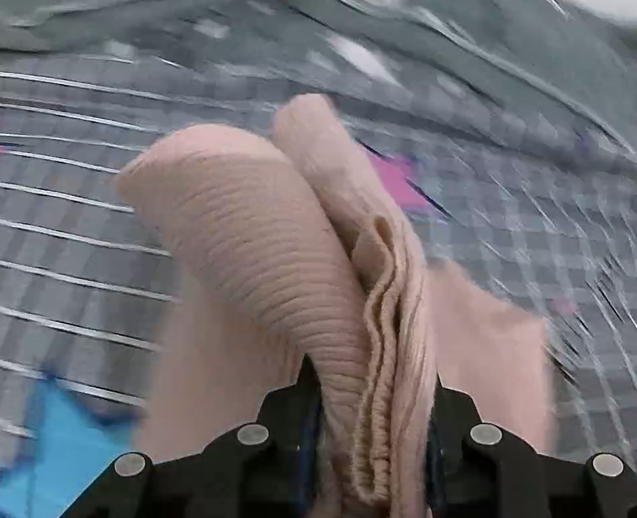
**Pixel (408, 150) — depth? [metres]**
0.403 m

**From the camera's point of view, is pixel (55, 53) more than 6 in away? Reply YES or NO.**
YES

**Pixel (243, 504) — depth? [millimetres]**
63 mm

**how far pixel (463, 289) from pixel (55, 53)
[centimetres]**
47.9 cm

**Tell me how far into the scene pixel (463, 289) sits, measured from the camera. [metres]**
0.271 m

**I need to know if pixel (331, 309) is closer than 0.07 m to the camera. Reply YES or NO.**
NO

